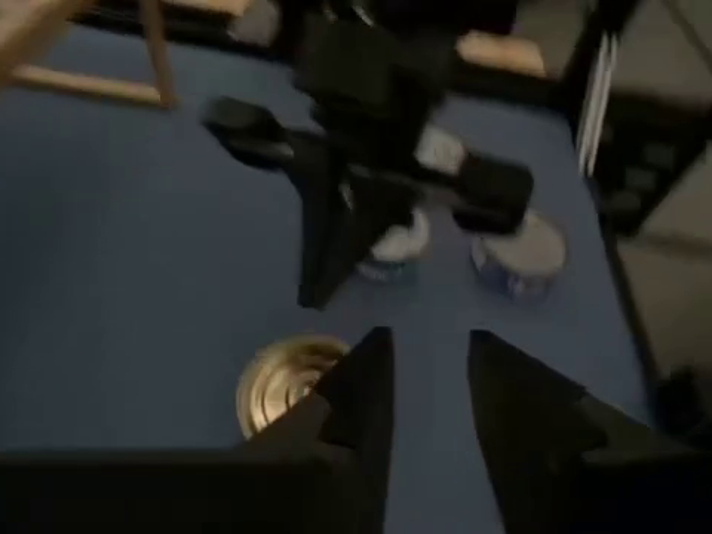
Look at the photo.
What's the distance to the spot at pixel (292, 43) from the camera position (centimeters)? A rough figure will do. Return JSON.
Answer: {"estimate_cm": 60}
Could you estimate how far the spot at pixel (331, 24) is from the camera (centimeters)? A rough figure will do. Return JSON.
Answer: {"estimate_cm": 21}
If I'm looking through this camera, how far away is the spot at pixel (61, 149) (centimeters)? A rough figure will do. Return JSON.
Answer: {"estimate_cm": 47}
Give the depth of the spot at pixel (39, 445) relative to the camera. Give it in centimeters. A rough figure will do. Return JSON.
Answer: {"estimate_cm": 31}
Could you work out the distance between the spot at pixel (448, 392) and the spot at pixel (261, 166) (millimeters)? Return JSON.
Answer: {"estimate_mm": 212}
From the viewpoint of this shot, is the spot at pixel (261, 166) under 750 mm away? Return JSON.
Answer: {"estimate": true}
